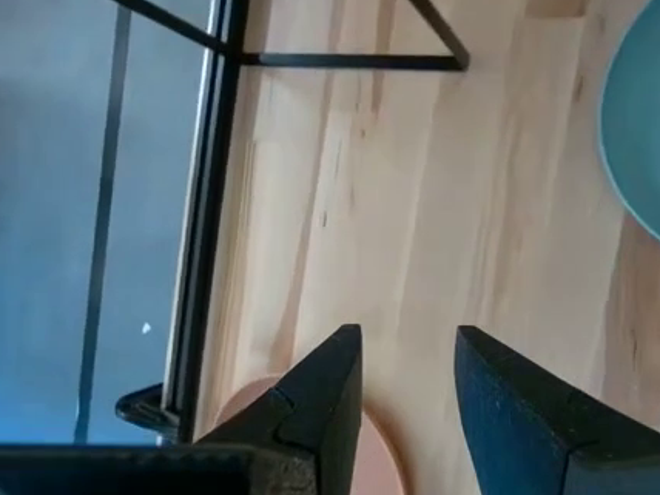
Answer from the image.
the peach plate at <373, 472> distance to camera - 38.1 cm
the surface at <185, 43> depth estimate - 168.0 cm
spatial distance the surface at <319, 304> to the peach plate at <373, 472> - 13.8 cm
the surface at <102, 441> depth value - 192.1 cm
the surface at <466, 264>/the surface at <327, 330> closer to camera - the surface at <466, 264>
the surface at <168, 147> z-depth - 172.7 cm
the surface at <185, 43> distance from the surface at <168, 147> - 33.8 cm
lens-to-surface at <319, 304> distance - 40.7 cm
